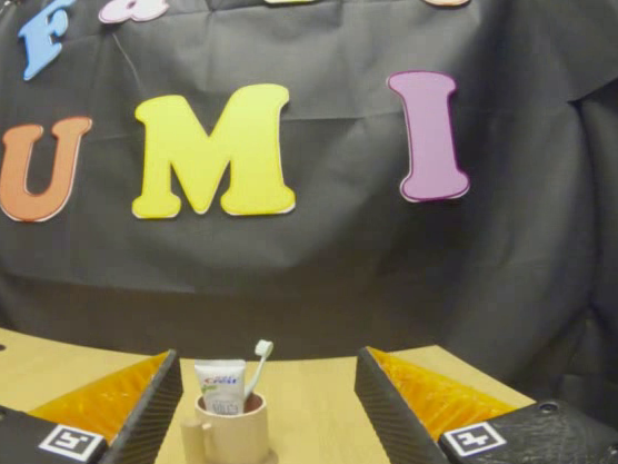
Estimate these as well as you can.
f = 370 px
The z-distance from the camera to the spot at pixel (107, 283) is 26.3 in.
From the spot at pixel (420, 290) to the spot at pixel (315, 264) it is 9.0 in.
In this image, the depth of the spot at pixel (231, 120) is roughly 28.4 in.
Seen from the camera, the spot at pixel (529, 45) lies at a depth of 27.2 in.
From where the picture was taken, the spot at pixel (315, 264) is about 27.0 in away.
